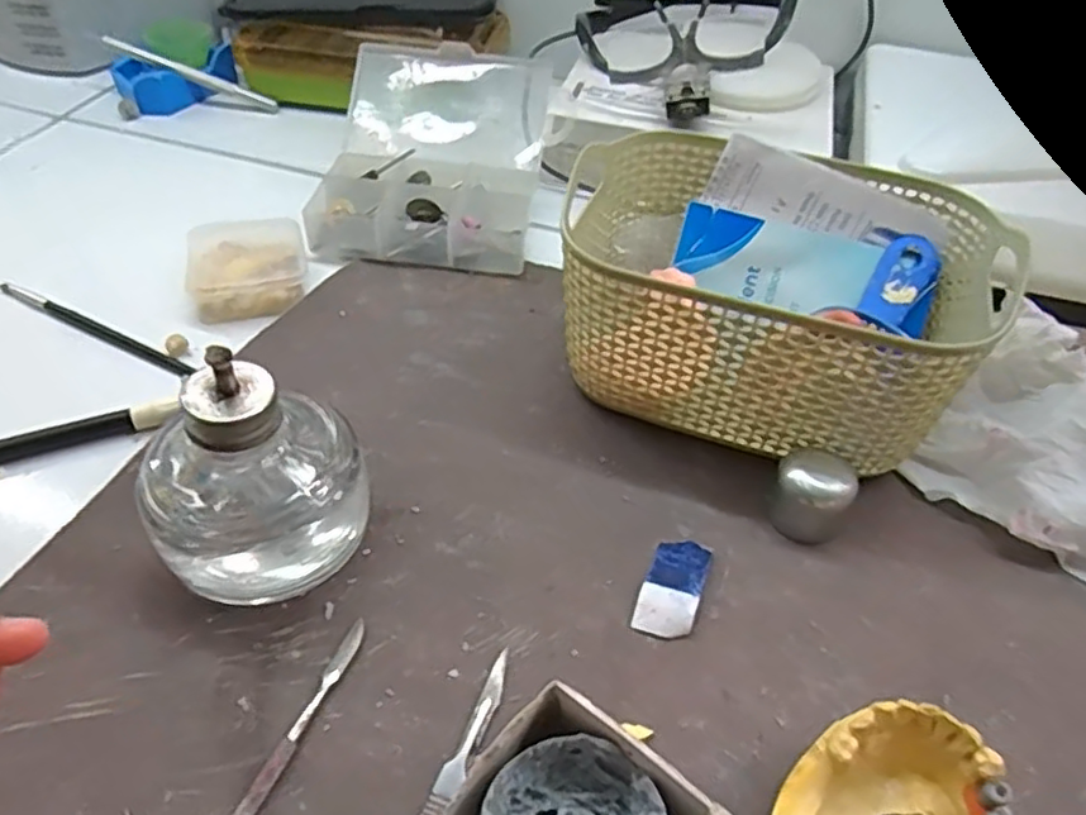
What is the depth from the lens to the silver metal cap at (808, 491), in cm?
29.9
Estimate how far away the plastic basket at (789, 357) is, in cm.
33.2
